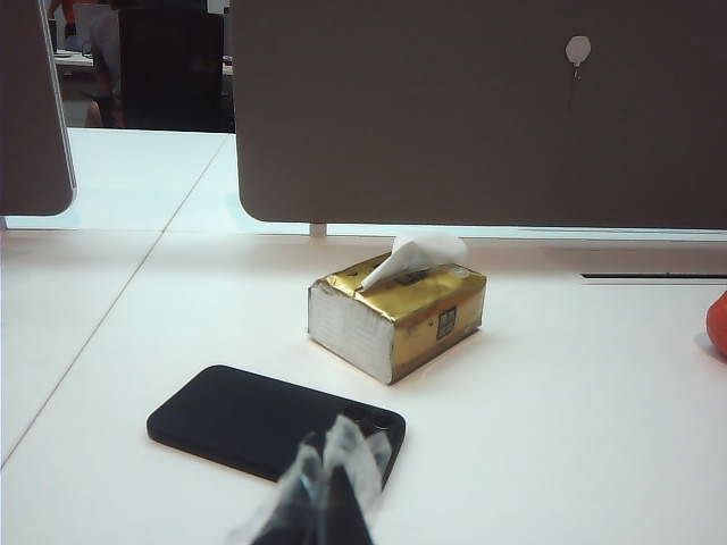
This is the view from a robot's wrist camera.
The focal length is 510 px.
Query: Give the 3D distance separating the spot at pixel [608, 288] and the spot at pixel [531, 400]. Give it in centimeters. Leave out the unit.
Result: 26.3
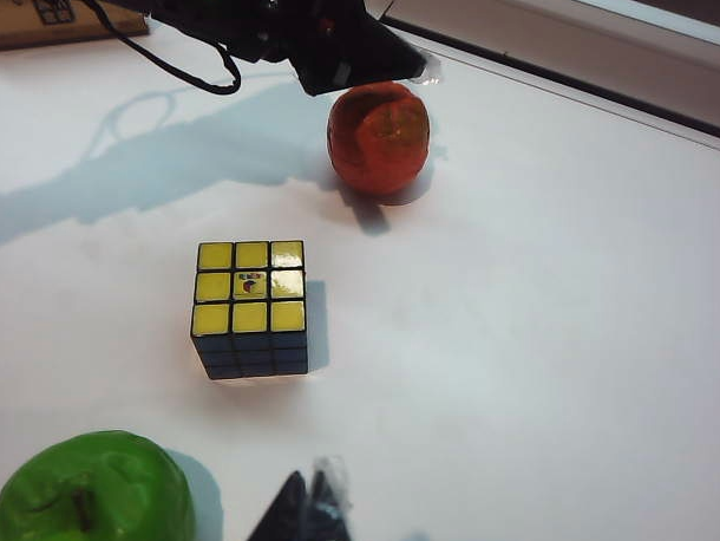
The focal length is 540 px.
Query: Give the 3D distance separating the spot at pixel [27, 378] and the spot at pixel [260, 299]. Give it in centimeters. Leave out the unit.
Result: 14.6
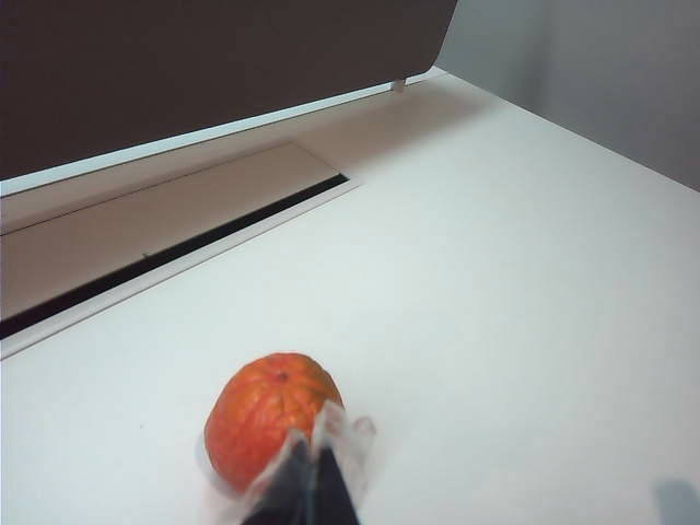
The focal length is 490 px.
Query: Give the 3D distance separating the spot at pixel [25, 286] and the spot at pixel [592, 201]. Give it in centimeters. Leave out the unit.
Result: 65.4
